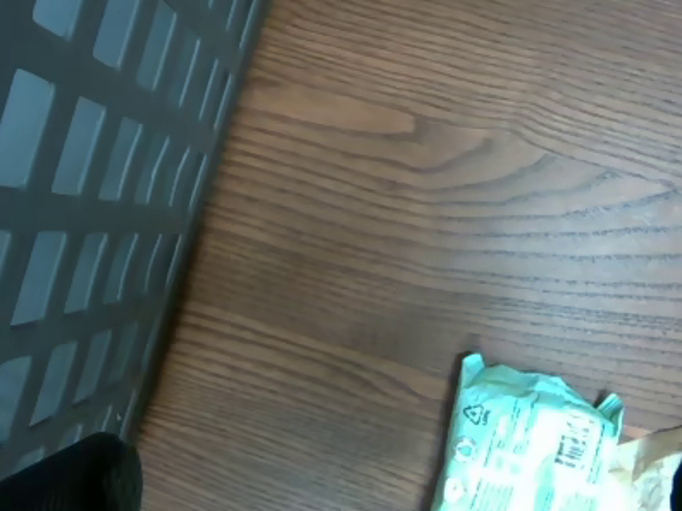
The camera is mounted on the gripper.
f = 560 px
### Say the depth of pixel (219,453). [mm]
Roughly 298 mm.

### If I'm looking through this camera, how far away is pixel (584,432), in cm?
It's roughly 24.4 cm from the lens.

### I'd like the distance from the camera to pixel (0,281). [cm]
I'd estimate 14.7 cm.

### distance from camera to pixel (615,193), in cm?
I'd say 26.3 cm.

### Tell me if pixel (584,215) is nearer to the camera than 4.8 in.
no

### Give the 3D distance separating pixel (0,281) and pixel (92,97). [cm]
~5.4 cm

